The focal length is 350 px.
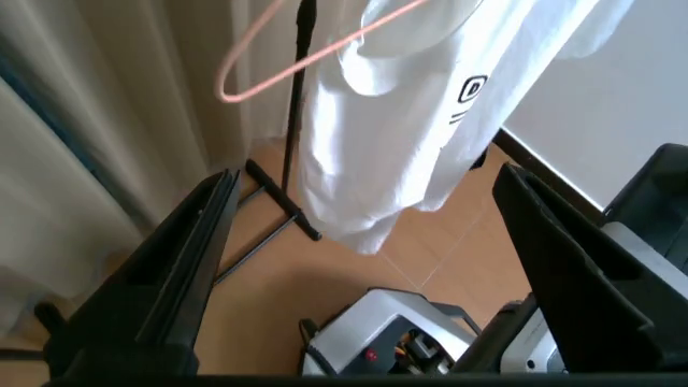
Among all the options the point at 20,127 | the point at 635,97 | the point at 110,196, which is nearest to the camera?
the point at 20,127

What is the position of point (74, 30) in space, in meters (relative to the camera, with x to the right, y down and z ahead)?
(-0.422, -0.260, 0.548)

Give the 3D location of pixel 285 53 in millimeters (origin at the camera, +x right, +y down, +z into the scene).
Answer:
(-158, -409, 1007)

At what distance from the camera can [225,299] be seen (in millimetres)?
1139

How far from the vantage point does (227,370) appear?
1043 millimetres

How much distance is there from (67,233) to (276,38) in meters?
0.764

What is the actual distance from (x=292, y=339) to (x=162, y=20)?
0.947 metres

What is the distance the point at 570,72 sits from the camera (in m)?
1.319

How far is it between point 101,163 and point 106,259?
1.631 ft

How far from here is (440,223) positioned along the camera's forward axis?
144.6cm

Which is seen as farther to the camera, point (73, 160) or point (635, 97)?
point (635, 97)

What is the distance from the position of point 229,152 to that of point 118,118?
0.469 meters

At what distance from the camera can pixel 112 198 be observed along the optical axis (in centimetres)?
89.0

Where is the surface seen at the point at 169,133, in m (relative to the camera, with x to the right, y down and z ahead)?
(-0.441, -0.155, 0.895)

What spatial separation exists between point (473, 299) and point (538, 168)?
724 millimetres

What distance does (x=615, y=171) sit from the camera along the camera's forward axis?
4.460ft

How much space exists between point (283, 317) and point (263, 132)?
682mm

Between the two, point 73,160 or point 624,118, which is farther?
point 624,118

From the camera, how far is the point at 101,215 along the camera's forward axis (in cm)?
88.8

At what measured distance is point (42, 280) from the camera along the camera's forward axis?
90.4 cm

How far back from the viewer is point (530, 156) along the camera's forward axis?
1613mm

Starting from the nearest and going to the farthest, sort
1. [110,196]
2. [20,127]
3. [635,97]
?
[20,127] < [110,196] < [635,97]

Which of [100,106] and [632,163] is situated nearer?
[100,106]
